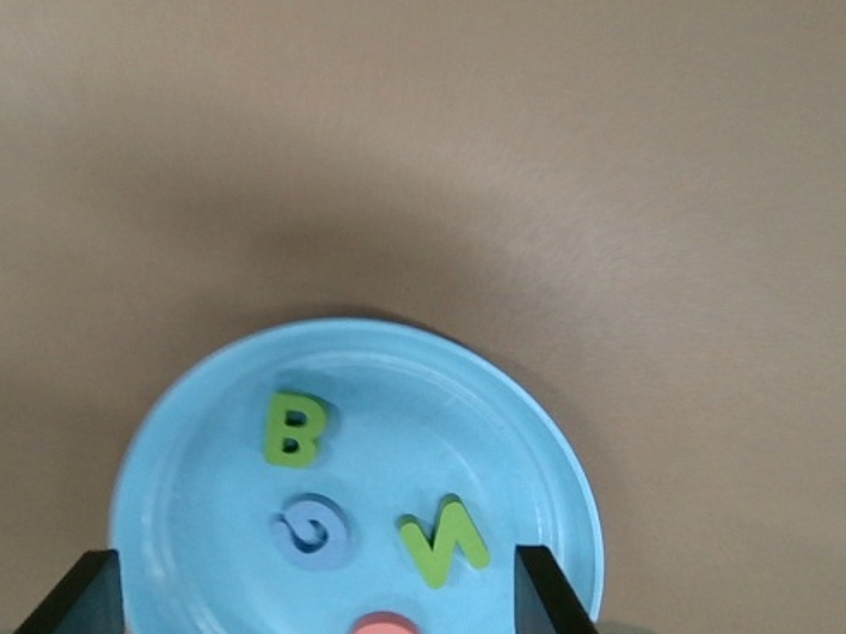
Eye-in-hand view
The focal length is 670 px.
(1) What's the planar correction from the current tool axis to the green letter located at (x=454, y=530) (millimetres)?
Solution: 50 mm to the right / 39 mm down.
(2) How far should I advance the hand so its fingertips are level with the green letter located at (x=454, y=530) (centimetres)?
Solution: About 10.2 cm.
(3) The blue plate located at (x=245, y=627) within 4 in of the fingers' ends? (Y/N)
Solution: N.
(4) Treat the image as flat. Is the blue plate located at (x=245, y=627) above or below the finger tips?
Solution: Below.
